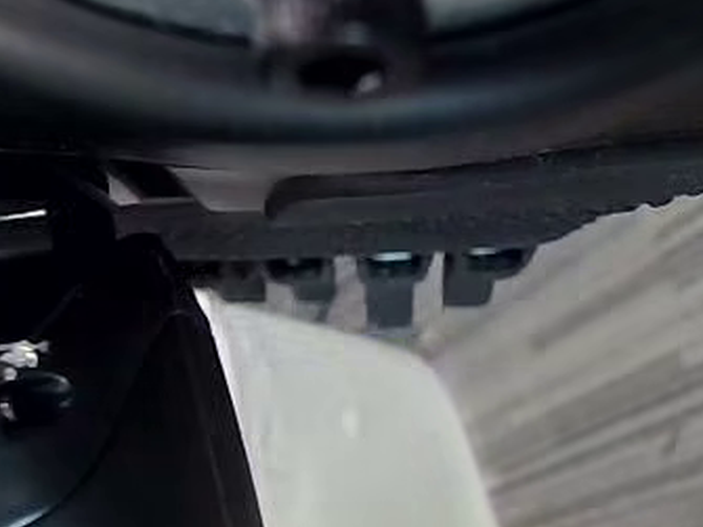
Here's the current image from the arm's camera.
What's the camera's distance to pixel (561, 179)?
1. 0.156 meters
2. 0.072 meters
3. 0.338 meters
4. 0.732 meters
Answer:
2.
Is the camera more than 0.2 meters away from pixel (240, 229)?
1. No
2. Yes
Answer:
1.
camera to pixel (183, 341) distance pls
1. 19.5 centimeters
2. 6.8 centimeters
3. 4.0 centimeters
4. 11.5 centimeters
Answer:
2.
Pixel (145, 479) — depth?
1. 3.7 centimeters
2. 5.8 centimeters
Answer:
2.
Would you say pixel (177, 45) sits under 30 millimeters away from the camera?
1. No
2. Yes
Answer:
1.
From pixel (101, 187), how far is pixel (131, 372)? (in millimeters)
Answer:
21 millimeters
